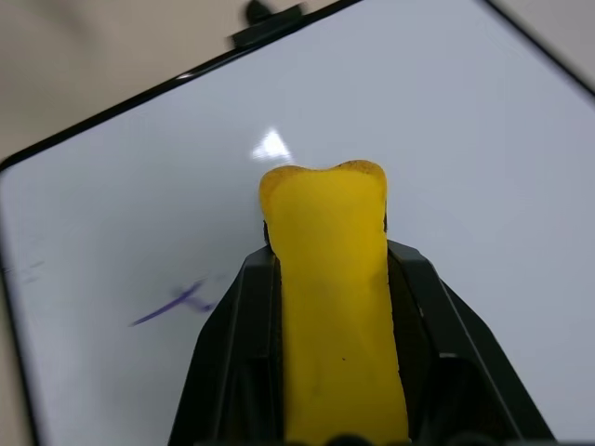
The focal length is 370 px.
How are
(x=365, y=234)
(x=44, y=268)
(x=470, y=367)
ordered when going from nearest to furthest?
(x=470, y=367) < (x=365, y=234) < (x=44, y=268)

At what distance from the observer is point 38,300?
12.3 centimetres

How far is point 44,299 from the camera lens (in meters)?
0.12

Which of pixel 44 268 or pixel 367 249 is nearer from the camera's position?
pixel 367 249

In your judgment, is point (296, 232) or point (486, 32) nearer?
point (296, 232)

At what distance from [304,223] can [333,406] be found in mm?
39

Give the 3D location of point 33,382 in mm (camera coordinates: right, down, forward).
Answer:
(-81, 50, 114)

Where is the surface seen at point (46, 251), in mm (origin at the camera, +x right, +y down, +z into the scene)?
(-87, 10, 129)

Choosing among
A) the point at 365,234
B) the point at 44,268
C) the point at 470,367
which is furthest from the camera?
the point at 44,268

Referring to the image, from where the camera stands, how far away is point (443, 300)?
7.1 centimetres

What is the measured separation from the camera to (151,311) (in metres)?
0.12

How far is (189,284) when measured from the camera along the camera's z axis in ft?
0.41

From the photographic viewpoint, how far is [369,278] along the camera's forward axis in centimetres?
8.1

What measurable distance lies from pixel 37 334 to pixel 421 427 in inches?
4.72

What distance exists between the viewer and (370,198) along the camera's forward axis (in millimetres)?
94

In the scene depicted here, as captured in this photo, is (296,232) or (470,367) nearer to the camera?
(470,367)

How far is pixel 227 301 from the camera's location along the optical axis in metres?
0.08

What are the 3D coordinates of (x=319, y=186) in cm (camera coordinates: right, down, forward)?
(0.7, -0.9, 9.2)

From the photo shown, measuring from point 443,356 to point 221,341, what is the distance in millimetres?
38

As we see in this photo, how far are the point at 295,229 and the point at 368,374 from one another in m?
0.04

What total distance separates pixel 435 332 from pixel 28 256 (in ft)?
0.44

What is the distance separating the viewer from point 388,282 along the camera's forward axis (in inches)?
3.29
